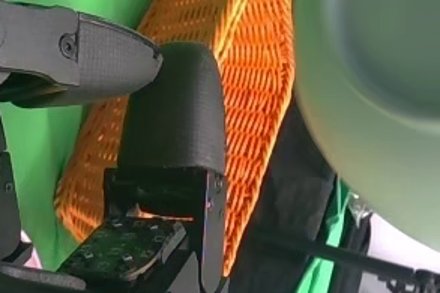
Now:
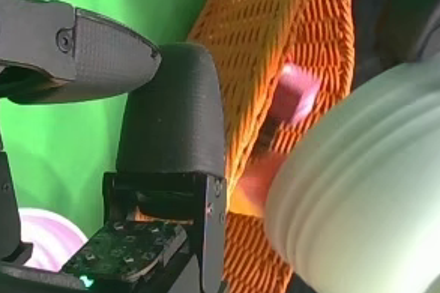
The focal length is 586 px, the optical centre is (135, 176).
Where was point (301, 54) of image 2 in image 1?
[242, 56]
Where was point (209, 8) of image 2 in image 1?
[154, 10]
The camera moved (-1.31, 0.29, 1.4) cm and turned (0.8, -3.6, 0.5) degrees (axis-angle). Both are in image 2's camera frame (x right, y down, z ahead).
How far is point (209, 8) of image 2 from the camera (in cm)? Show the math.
In image 1: (154, 10)
Lens distortion: small
With the camera's turn undone = (154, 10) rotated by (-0.8, 3.6, -0.5) degrees = (189, 18)
Disparity in x = 189 - 209 = -20 px
Pixels from centre = 189 - 135 = 54 px
Depth = (focal length * move right - pixels from centre * move ahead) / disparity = (586 * (-1.31) - 54 * 1.4) / (-20) = (-767.66 - 75.6) / (-20) = -843.26 / (-20) = 42.2 cm
